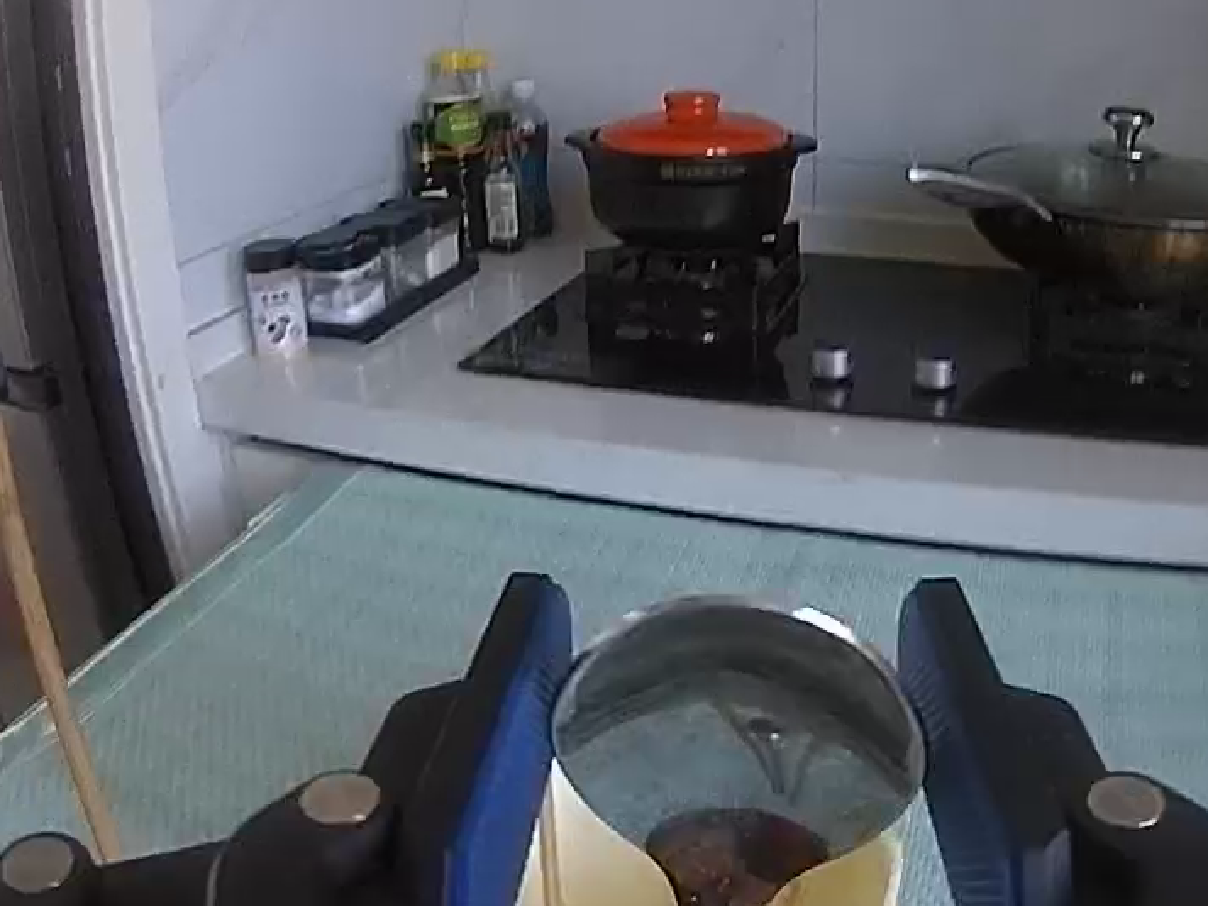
The red-lidded pot located at column 693, row 180 is roughly 0.204 meters across.
Out of the red-lidded pot located at column 693, row 180 and the wok located at column 1117, row 217, the one further from the camera is the red-lidded pot.
